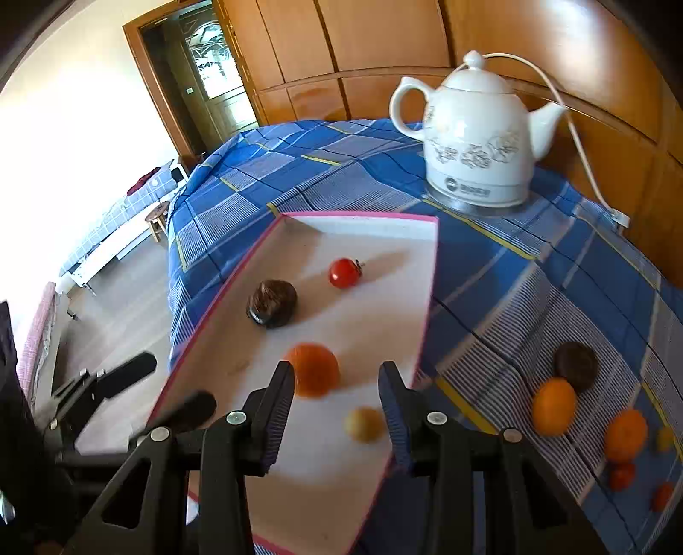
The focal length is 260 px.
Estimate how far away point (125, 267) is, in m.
1.626
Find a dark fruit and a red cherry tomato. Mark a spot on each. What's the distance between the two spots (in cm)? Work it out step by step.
Dark fruit: pixel (271, 305), depth ≈ 22.1 cm
Red cherry tomato: pixel (345, 272), depth ≈ 23.1 cm
Gap across the image ≈ 6.9 cm
Depth gap = 23.1 − 22.1 = 1.0 cm
Straight-line distance = √(gap across the image² + depth gap²) = √(6.9² + 1.0²) = 7.0 cm
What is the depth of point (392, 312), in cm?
21.5
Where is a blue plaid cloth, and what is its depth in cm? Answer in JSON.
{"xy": [541, 278], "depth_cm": 19.0}
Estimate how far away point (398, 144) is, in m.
0.420
